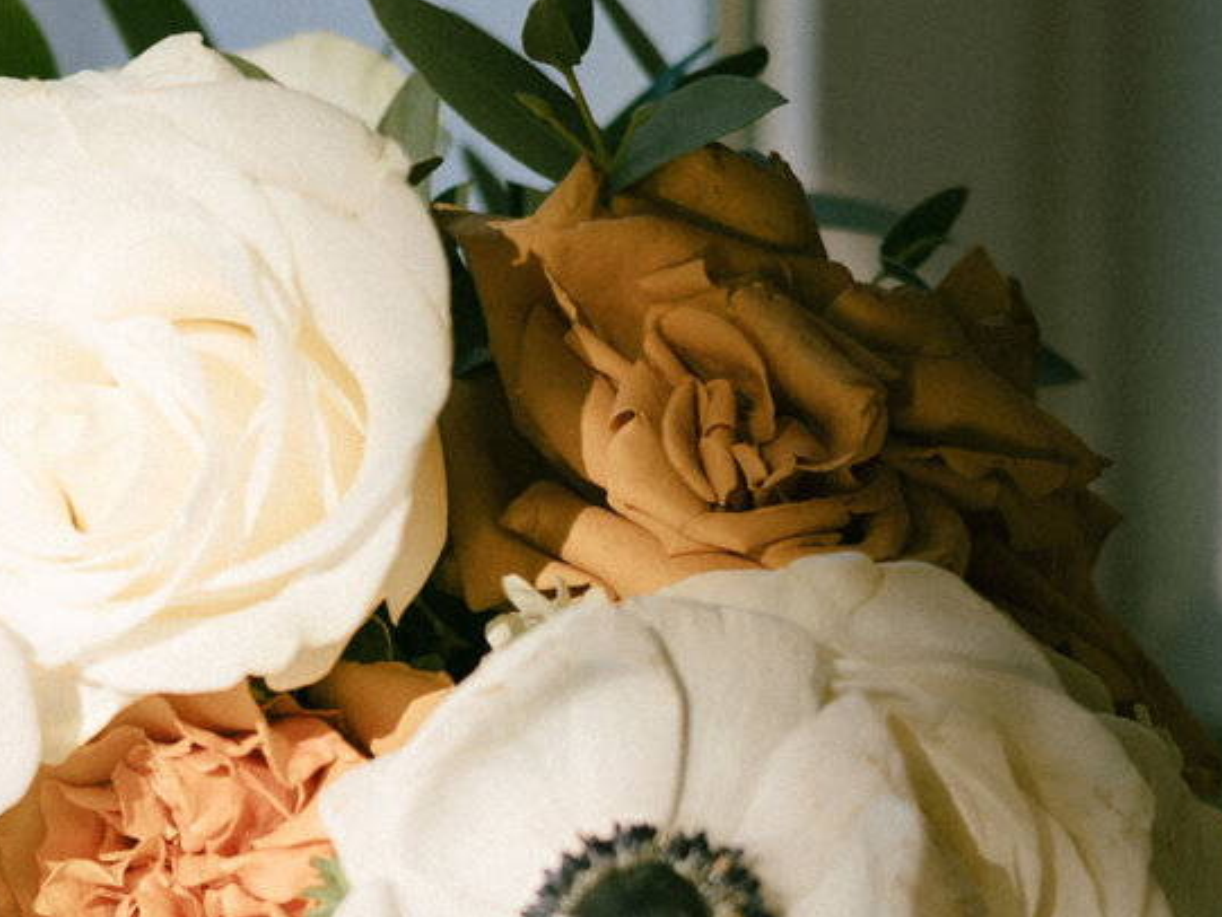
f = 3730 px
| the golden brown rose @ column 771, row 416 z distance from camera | 44.0 centimetres |
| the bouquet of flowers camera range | 43.6 centimetres |
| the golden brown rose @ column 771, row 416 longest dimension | 10.5 centimetres |
